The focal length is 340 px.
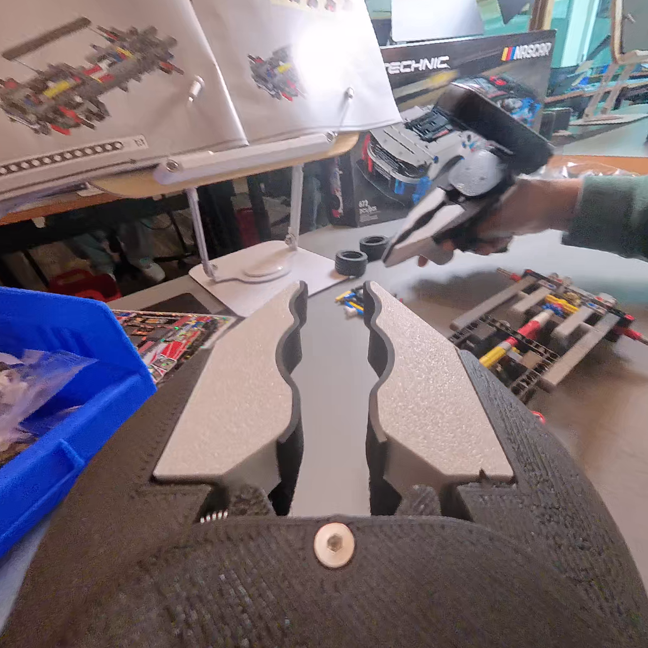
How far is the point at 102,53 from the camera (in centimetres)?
30.3

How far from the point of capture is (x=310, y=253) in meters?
0.529

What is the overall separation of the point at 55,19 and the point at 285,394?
0.410m

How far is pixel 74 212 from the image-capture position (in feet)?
4.806

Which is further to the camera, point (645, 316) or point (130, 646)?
point (645, 316)

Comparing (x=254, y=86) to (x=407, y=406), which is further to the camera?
(x=254, y=86)

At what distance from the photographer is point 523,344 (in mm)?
241

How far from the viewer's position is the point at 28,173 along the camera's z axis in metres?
0.290

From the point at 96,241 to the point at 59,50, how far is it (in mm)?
1924

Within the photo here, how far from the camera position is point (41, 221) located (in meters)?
1.439

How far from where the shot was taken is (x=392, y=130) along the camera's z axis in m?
0.545

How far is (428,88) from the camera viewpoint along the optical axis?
20.75 inches

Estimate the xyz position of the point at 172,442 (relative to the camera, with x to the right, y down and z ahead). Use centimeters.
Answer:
(-3.1, 2.4, 7.1)

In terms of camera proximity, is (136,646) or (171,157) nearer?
(136,646)

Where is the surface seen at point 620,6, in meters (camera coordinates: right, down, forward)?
(0.744, -0.796, 0.789)

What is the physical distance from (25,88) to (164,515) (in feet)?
1.284
